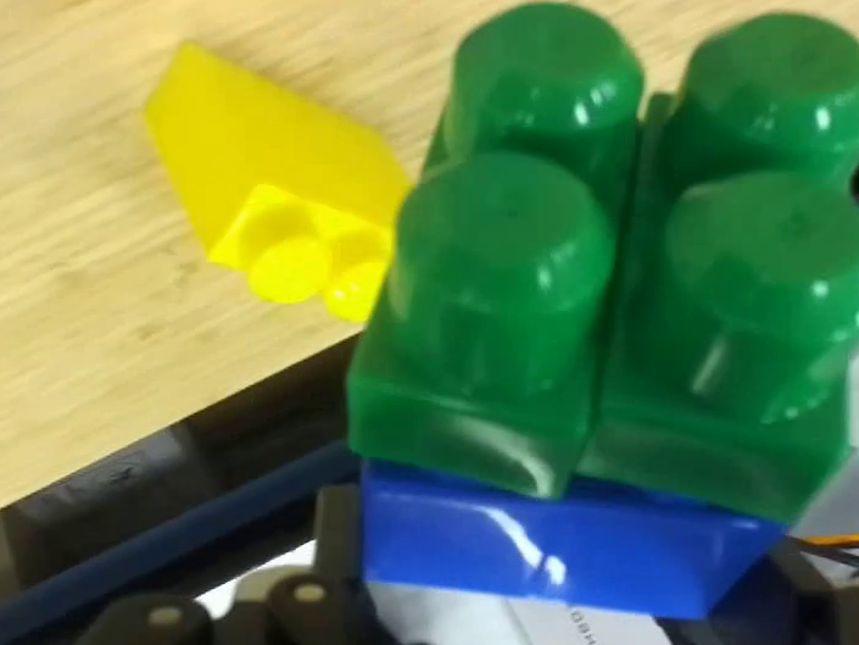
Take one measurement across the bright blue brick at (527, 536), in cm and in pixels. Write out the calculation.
Actual size ≈ 5.9 cm
Edges: (364, 516), (752, 564)
Size in the image = √((752 - 364)² + (564 - 516)²) = 391 px
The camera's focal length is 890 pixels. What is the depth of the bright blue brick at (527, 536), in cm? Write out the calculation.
Depth = focal length · actual size / size in the image = 890 · 5.9 / 391 = 13.4 cm
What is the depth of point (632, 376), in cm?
11.2
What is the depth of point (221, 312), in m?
0.408
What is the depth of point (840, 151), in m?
0.109
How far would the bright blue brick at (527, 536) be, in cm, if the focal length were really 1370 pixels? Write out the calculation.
Depth = focal length · actual size / size in the image = 1370 · 5.9 / 391 = 20.7 cm
